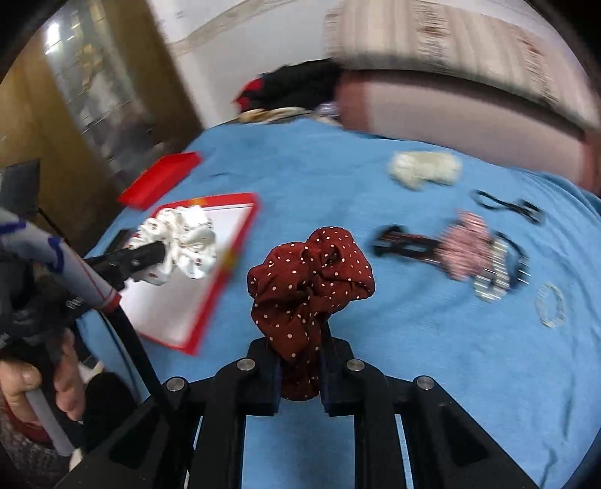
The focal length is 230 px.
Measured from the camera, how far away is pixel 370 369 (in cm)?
7.3

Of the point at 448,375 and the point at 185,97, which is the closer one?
the point at 448,375

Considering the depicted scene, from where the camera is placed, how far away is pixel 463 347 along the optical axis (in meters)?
0.172

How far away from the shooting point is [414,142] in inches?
17.11

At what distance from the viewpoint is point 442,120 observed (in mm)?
383

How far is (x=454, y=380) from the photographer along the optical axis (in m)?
0.157

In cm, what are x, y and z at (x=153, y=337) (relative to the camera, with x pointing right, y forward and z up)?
(-19.1, 25.3, -10.5)

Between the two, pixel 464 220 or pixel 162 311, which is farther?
pixel 162 311

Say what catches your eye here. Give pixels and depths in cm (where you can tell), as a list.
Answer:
- cream scrunchie [425, 169]: 31.1 cm
- dark red polka-dot scrunchie [312, 286]

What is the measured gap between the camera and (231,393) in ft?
0.203

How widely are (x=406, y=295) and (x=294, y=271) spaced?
17.9 cm

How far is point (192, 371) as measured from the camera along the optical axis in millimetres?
222

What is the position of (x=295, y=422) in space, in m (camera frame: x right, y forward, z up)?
(-0.001, 0.171, -0.148)

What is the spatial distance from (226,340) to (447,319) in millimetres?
242

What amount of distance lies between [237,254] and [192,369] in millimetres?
169

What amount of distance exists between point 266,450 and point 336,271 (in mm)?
183

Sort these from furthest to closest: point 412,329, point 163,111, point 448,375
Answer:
point 163,111, point 412,329, point 448,375

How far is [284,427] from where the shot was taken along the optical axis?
170mm
